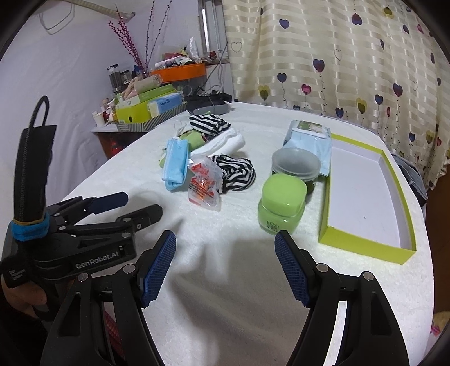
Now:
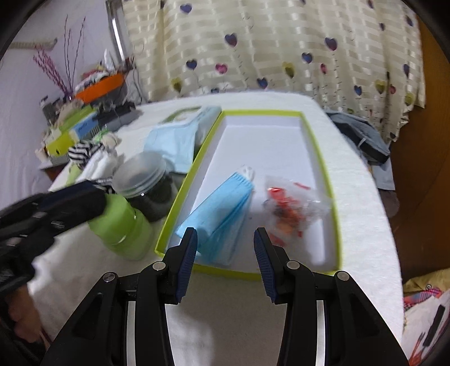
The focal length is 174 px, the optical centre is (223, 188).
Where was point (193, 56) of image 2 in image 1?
[284, 70]
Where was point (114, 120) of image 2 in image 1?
[208, 107]
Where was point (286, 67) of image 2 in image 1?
[359, 103]
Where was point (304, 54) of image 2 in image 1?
[377, 96]
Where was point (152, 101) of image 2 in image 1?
[239, 101]
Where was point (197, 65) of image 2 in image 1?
[286, 80]
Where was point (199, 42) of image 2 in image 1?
[291, 58]
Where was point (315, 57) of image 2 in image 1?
[385, 100]
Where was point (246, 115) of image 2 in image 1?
[346, 142]
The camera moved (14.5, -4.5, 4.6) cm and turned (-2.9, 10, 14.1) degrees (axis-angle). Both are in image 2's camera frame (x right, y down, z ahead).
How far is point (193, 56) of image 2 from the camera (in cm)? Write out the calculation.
Match in image 1: (284, 70)
Lens distortion: too large to triangulate
Depth by eye ≈ 53.5 cm
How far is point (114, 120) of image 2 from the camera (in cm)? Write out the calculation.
Match in image 1: (208, 107)
Lens distortion: too large to triangulate
Depth by eye ≈ 44.4 cm
